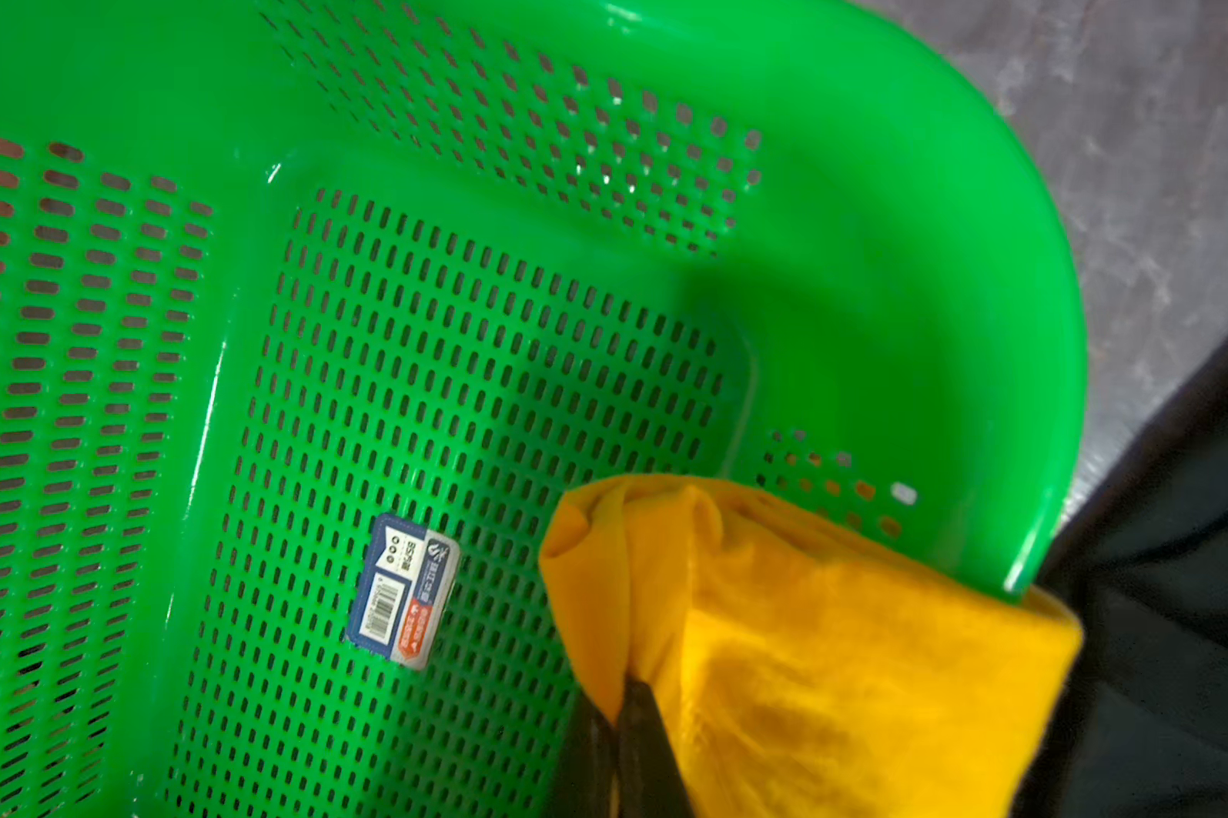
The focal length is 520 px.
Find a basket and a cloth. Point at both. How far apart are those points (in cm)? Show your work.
Basket: pixel (327, 251), depth ≈ 20.0 cm
Cloth: pixel (856, 690), depth ≈ 9.6 cm
Difference across the image ≈ 18.8 cm
Depth difference = 20.0 − 9.6 = 10.4 cm
Total distance = √(difference across the image² + depth difference²) = √(18.8² + 10.4²) = 21.5 cm
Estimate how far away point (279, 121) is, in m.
0.180
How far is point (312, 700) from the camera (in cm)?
22.5
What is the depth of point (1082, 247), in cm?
16.5
